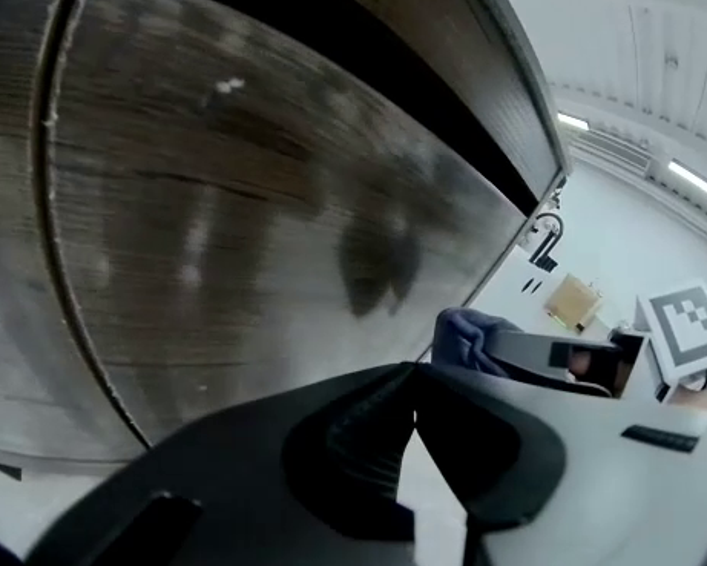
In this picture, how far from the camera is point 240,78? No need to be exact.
66mm
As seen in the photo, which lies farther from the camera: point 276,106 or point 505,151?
point 505,151
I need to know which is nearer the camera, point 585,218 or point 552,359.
point 552,359
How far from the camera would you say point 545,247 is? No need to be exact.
930mm
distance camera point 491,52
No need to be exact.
76mm
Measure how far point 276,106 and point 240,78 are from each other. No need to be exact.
18mm
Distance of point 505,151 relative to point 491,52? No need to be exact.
76mm
